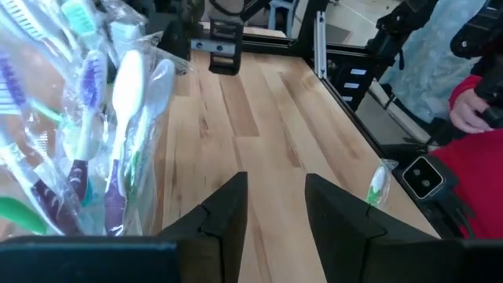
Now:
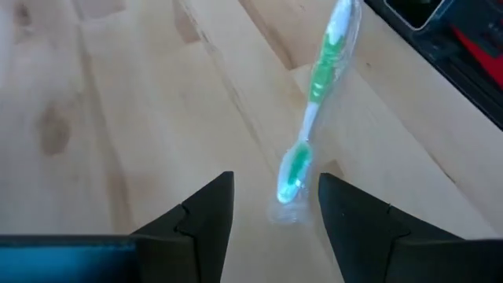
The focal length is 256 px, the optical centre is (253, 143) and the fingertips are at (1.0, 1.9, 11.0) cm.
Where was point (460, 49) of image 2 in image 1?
[443, 216]
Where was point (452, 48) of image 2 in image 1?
[438, 213]
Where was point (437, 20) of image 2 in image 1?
[430, 196]
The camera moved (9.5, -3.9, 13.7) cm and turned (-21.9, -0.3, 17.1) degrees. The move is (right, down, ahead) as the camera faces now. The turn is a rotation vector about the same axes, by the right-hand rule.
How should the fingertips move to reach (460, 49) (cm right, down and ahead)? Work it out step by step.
In image 1: (443, 216)
Lens distortion: small, but the shift is too small to rely on once the turn is undone
Estimated depth ≈ 17.3 cm
Right of the camera ≈ 14.2 cm
Down from the camera ≈ -6.5 cm
Offset = (right, down, depth) - fingertips = (14.2, -6.5, 17.3) - (1.0, 1.9, 11.0) = (13.2, -8.4, 6.3) cm
Would the fingertips close on that exact spot? no
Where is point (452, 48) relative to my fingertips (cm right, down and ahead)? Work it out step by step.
In image 1: (438, 213)
Lens distortion: small, but the shift is too small to rely on once the turn is undone
Estimated depth ≈ 17.4 cm
Right of the camera ≈ 13.8 cm
Down from the camera ≈ -6.6 cm
Offset = (right, down, depth) - fingertips = (13.8, -6.6, 17.4) - (1.0, 1.9, 11.0) = (12.8, -8.5, 6.4) cm
Would the fingertips close on that exact spot? no
